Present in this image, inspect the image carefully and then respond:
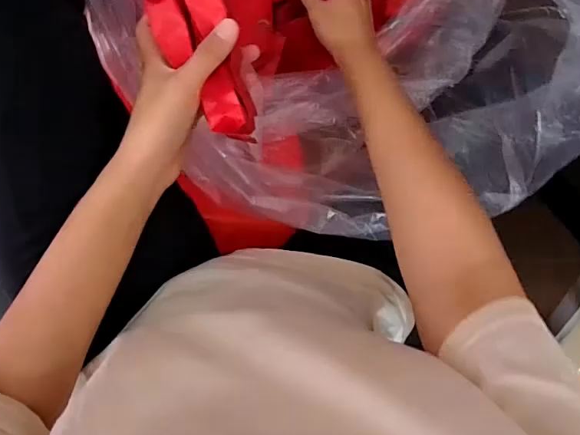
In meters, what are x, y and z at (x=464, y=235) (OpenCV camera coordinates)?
(0.121, 0.012, 0.312)

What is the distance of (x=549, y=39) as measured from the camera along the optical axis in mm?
406

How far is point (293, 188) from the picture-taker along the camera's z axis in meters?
0.444

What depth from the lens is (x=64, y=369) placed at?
296mm

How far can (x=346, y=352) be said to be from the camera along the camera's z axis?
0.890 ft

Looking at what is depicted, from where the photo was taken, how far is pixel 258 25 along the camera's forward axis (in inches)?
19.59

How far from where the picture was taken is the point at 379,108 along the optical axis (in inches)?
14.66

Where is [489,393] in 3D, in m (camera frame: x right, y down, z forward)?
(0.105, 0.093, 0.222)

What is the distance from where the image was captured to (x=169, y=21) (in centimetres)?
30.4

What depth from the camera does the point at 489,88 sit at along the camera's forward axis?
45.3cm

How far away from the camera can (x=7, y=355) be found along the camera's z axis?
0.272m

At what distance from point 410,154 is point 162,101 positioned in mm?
184

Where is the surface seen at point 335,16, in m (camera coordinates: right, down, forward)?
(0.041, -0.187, 0.411)
